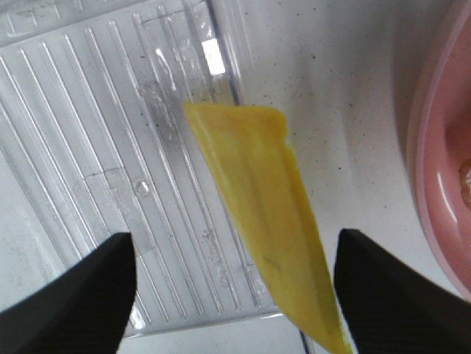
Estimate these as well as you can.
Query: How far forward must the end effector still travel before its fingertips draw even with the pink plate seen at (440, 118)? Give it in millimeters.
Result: approx. 42 millimeters
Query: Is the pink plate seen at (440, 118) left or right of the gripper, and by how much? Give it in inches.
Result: right: 3.3 inches
